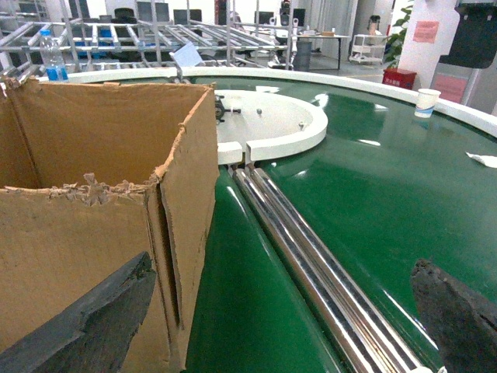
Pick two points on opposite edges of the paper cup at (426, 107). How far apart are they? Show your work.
Actual size ≈ 9.7 cm
Edges: (425, 117), (429, 90)
Size in the image = √((429 - 425)² + (117 - 90)²) = 27 px
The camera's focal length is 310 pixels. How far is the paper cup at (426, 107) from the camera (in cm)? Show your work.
Distance from the camera = focal length · actual size / size in the image = 310 · 9.7 / 27 = 111.4 cm
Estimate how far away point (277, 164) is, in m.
0.725
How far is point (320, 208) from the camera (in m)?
0.562
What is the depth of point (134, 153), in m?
0.504
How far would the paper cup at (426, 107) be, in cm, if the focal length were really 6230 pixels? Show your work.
Distance from the camera = focal length · actual size / size in the image = 6230 · 9.7 / 27 = 2238.2 cm
